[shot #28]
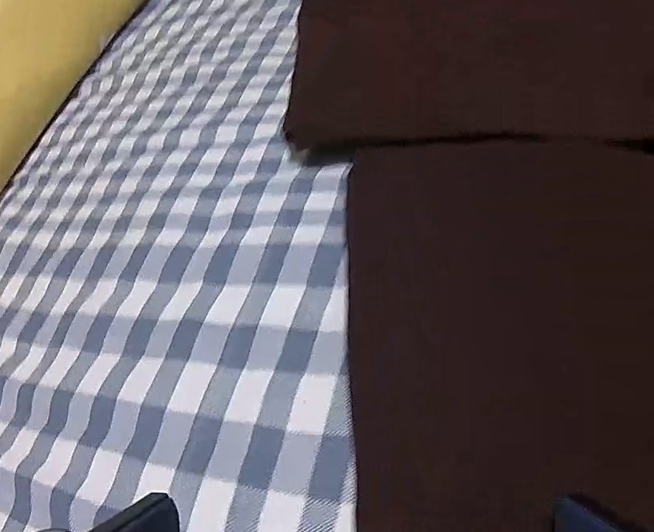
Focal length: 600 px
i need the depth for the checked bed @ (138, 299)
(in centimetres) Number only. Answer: 29.2
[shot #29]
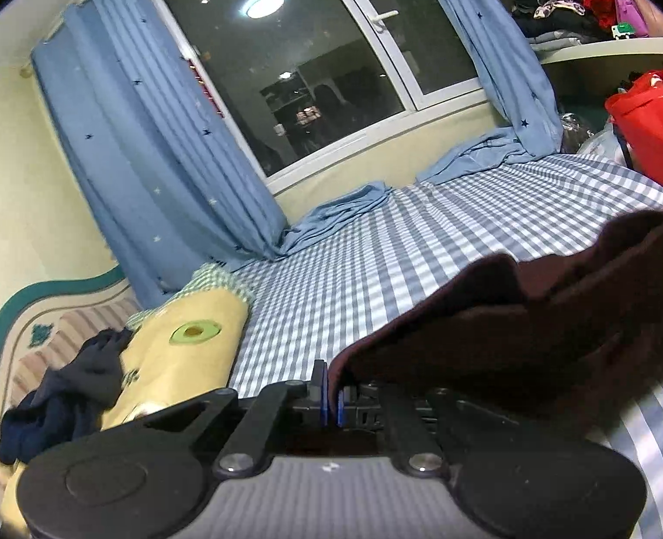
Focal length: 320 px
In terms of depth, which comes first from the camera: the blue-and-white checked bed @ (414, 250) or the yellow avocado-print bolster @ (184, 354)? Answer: yellow avocado-print bolster
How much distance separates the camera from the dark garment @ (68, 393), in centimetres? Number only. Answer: 53.4
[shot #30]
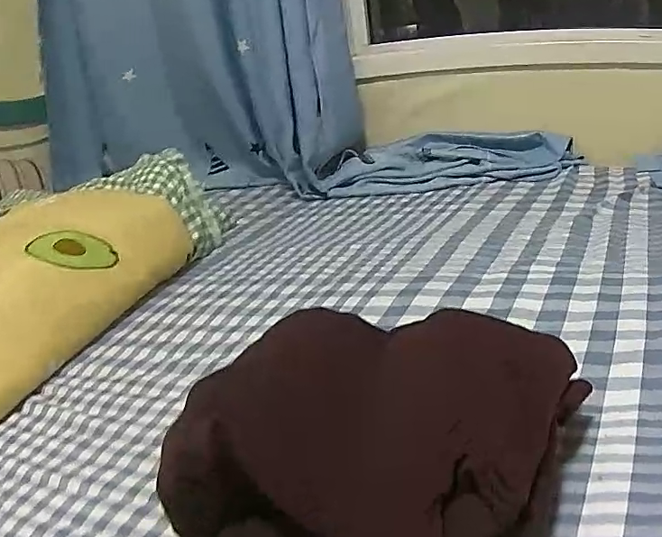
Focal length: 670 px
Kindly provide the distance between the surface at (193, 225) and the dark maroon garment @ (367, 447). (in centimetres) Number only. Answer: 81.8
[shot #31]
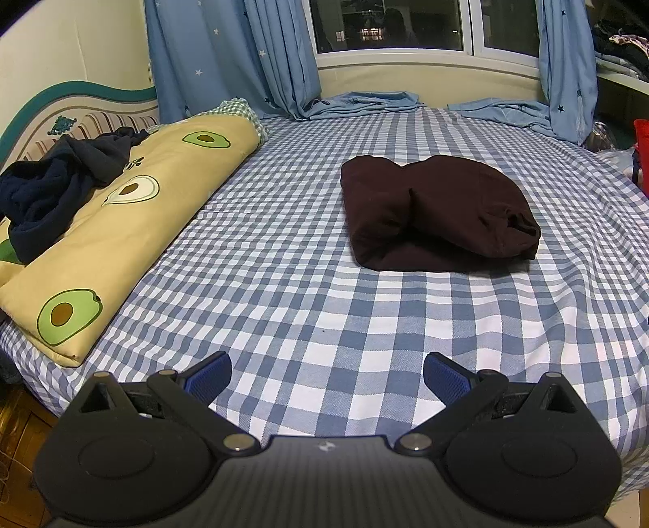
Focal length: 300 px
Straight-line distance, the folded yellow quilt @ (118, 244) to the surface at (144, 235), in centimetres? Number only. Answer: 5.5
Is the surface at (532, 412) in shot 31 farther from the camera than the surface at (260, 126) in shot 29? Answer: Nope
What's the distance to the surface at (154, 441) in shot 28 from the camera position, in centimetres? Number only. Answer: 23.0
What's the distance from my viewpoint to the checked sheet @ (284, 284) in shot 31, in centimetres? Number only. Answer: 41.1
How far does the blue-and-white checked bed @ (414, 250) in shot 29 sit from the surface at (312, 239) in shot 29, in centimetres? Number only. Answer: 59.4
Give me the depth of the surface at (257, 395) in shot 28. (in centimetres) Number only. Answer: 23.1
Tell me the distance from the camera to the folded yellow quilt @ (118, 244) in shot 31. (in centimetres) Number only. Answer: 45.1
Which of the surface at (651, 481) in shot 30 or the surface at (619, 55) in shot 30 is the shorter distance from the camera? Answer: surface at (651, 481) in shot 30
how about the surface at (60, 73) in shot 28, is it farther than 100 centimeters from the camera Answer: Nope
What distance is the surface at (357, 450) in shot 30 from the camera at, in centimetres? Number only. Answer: 41.5
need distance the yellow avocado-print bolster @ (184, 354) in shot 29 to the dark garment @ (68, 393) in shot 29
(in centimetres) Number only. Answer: 33.3
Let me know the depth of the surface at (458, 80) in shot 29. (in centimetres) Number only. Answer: 126.2
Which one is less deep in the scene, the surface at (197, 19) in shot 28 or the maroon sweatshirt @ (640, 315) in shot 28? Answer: maroon sweatshirt @ (640, 315) in shot 28
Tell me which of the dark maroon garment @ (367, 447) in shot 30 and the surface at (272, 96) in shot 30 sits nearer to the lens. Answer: dark maroon garment @ (367, 447) in shot 30
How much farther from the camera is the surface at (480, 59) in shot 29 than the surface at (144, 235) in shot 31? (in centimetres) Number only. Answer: 52.7
